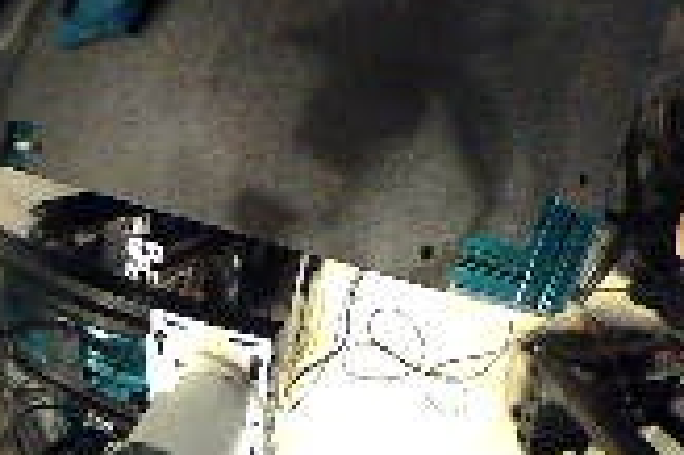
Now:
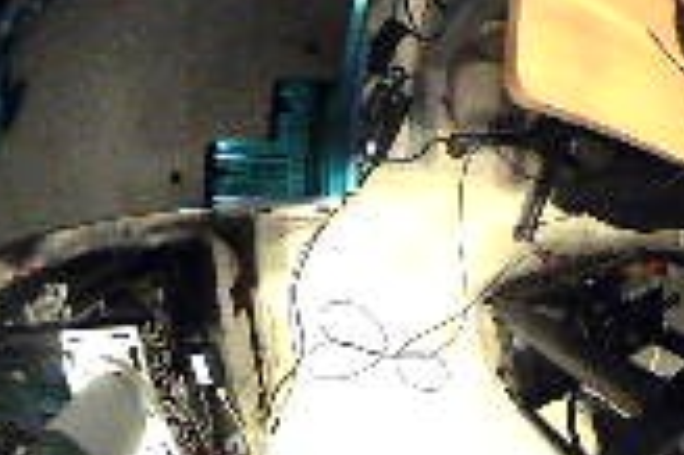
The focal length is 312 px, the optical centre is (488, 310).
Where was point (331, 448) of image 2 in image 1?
[335, 438]
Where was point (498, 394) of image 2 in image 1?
[508, 432]
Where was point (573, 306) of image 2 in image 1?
[604, 375]
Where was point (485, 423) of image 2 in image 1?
[484, 454]
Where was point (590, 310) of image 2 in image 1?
[616, 382]
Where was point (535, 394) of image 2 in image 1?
[543, 442]
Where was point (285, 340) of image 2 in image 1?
[328, 328]
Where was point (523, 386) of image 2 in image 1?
[537, 434]
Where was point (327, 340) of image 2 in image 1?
[370, 341]
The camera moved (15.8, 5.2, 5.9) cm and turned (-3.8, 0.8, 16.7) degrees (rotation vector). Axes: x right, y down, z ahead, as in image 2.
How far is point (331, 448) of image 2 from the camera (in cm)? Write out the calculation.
Same point in image 1: (335, 438)
Lens distortion: too large to triangulate
Depth by eye ≈ 112.8 cm
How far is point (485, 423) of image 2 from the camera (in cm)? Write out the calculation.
Same point in image 1: (484, 454)
Lens distortion: too large to triangulate
Depth by eye ≈ 143.8 cm
